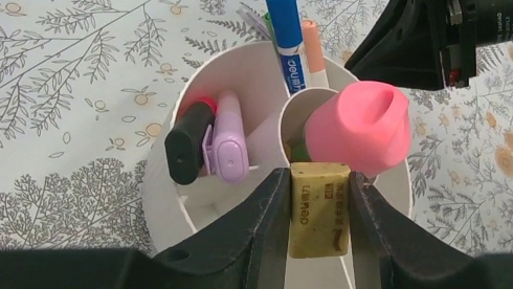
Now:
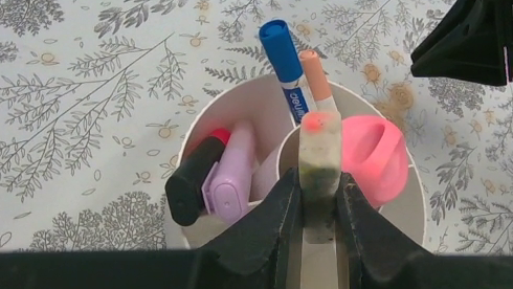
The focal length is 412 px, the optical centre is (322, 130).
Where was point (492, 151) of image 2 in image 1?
[458, 144]
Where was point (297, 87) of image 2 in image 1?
[297, 54]
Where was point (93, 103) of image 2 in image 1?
[64, 61]
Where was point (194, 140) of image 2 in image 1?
[185, 102]
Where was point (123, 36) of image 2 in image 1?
out of view
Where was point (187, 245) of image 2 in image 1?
[181, 207]
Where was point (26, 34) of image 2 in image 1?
out of view
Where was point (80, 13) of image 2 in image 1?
out of view
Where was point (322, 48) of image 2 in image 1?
hidden
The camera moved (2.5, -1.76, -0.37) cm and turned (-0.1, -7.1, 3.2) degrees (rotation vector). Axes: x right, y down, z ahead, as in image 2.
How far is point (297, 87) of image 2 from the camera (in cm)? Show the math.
Match in image 1: (297, 54)
Lens distortion: small
Without the rotation = (297, 54) rotated by (0.1, 7.1, -3.2) degrees = (344, 53)
Shift in x = 344 - 297 = 47 px
Pixels from centre = 344 - 322 = 22 px
Depth = (focal length * move right - pixels from centre * move ahead) / shift = (412 * 2.5 - 22 * (-0.37)) / 47 = (1030 - (-8.14)) / 47 = 1038.14 / 47 = 22.1 cm
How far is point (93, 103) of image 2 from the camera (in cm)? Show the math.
Match in image 1: (64, 61)
Lens distortion: small
Without the rotation = (64, 61) rotated by (0.1, 7.1, -3.2) degrees = (127, 77)
Shift in x = 127 - 93 = 34 px
Pixels from centre = 127 - 322 = -195 px
Depth = (focal length * move right - pixels from centre * move ahead) / shift = (412 * 2.5 - (-195) * (-0.37)) / 34 = (1030 - 72.15) / 34 = 957.85 / 34 = 28.2 cm
